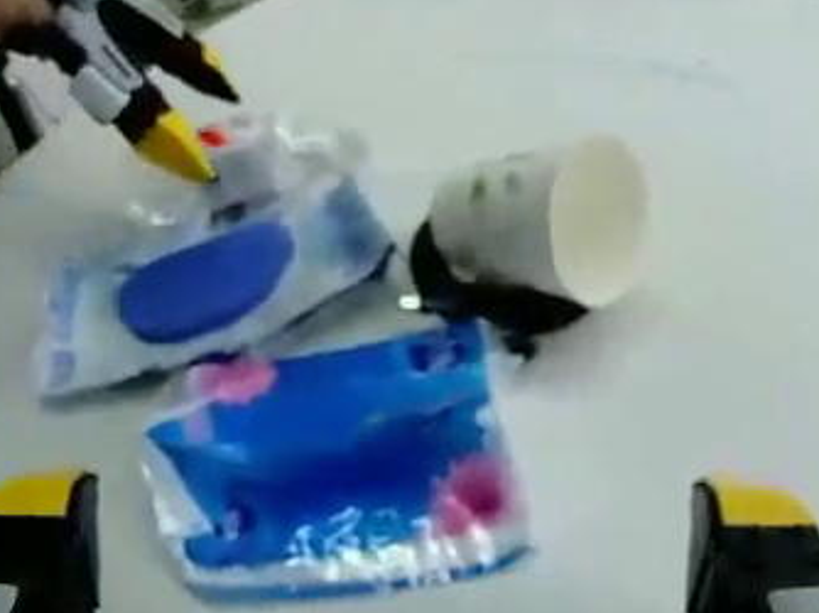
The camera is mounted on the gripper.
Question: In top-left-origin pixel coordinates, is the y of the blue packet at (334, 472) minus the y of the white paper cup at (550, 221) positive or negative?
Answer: Positive.

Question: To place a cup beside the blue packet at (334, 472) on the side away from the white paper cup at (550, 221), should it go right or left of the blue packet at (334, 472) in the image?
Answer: Left.

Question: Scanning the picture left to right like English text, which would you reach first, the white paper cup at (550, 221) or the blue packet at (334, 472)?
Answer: The blue packet.

